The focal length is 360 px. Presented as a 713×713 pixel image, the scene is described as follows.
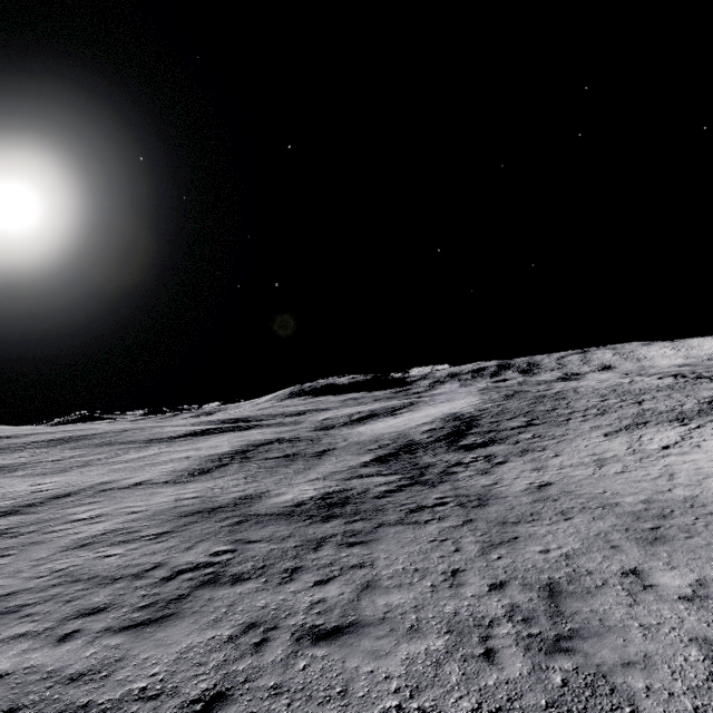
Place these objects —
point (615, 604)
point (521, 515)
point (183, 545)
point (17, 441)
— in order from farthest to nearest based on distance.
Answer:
point (17, 441) > point (521, 515) > point (183, 545) > point (615, 604)

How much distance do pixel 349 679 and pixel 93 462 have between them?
34.9 m

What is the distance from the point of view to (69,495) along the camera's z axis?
65.7 ft

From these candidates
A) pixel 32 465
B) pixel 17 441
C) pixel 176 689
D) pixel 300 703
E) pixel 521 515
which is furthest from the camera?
pixel 17 441

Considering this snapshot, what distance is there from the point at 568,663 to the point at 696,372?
56.8 m

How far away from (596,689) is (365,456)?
20.1 meters

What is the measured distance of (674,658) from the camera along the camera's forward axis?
5816 millimetres

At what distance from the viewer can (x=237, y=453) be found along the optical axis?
29.0 meters

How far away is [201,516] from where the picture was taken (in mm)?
14438

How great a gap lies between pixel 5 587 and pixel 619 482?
69.1 ft

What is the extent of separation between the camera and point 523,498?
14.3 metres

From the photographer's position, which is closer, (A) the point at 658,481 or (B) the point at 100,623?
(B) the point at 100,623

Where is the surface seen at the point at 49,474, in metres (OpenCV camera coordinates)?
(-24.09, 9.23, 27.98)

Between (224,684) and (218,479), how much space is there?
54.1 ft

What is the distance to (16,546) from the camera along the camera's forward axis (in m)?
12.6

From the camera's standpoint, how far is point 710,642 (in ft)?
20.0

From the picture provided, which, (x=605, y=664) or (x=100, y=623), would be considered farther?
(x=100, y=623)

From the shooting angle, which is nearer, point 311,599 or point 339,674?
point 339,674

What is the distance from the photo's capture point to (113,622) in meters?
7.62

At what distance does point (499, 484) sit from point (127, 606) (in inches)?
573

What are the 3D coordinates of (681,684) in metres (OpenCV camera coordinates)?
(4.86, 4.91, 5.34)

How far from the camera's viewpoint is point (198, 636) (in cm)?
701

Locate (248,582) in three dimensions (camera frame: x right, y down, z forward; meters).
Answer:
(-2.71, 5.68, 8.98)
